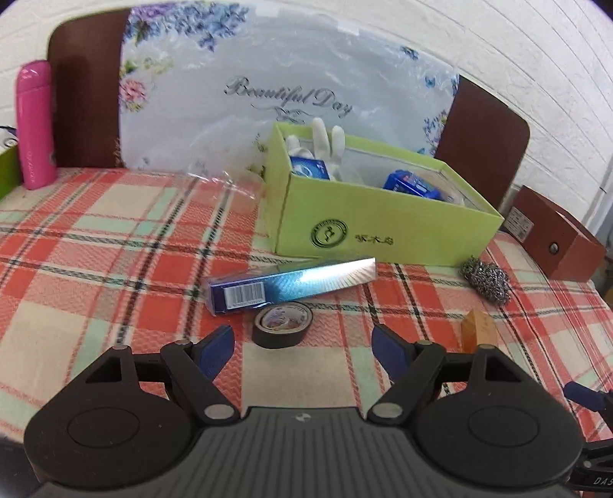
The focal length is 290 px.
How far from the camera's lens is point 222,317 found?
20.8cm

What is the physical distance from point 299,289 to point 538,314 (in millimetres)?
371

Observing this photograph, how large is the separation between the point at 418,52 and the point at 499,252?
345 millimetres

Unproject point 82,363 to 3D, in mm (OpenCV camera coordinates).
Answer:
(-152, 71, 143)

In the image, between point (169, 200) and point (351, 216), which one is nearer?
point (351, 216)

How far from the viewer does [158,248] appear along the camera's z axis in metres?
0.24

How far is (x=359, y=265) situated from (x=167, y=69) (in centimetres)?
34.0

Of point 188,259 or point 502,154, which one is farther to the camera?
point 502,154

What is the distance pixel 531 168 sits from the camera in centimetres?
44.6

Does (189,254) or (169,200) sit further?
(169,200)

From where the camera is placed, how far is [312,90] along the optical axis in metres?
0.33

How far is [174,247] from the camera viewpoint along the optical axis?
0.814 ft

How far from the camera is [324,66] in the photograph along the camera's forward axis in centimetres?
30.7

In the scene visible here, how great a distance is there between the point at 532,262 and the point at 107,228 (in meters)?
0.67

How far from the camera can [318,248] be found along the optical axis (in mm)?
274

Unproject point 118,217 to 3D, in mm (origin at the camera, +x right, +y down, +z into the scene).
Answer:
(-200, -46, 262)

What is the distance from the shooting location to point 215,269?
0.24 meters
